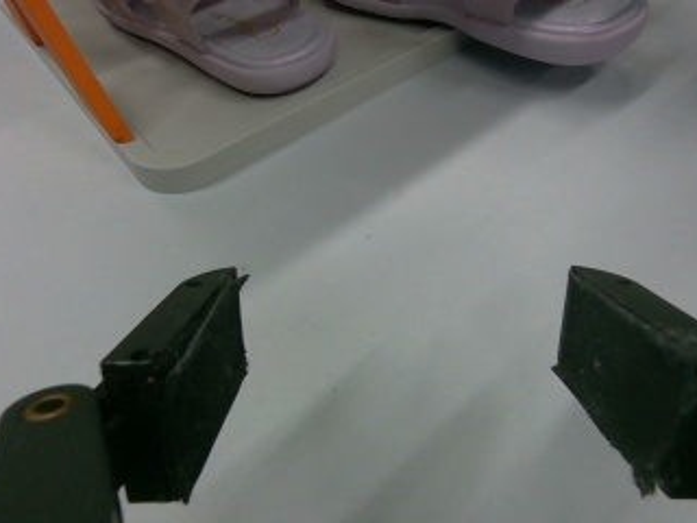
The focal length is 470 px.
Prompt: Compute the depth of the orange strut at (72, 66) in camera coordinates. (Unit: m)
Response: approx. 0.175 m

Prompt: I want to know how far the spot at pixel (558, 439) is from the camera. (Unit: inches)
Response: approx. 4.6 in

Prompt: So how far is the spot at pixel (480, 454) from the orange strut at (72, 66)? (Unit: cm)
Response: approx. 18.8 cm

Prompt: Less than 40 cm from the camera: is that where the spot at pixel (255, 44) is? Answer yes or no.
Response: yes

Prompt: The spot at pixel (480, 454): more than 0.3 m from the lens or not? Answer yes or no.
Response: no

